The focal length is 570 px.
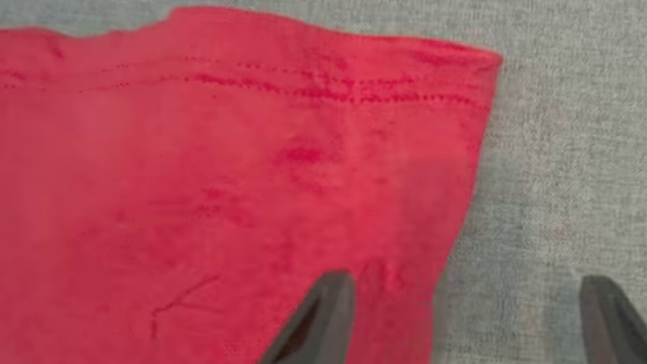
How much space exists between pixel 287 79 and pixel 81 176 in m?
0.07

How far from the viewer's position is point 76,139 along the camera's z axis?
0.18m

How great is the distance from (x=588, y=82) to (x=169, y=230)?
0.13m

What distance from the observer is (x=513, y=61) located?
0.16 meters

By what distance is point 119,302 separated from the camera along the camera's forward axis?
0.567 ft

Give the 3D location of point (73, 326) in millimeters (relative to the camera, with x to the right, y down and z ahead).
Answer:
(-70, 42, 175)

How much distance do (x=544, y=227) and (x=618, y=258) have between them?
22 mm

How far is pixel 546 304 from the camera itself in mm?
146

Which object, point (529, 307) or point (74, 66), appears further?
point (74, 66)

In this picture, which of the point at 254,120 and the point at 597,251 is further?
the point at 254,120

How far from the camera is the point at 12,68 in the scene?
0.641 ft

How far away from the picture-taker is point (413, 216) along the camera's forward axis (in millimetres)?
158

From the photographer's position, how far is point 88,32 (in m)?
0.20

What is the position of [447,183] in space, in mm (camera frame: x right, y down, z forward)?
(35, 0, 158)

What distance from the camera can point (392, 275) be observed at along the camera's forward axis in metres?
0.16

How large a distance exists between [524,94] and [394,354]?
0.08 meters

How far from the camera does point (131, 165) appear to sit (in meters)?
0.18

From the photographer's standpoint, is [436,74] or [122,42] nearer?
[436,74]

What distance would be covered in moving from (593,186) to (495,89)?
0.04 meters

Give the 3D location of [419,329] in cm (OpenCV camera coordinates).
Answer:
(2.6, 4.1, 15.3)

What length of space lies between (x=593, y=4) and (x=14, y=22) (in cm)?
17.9
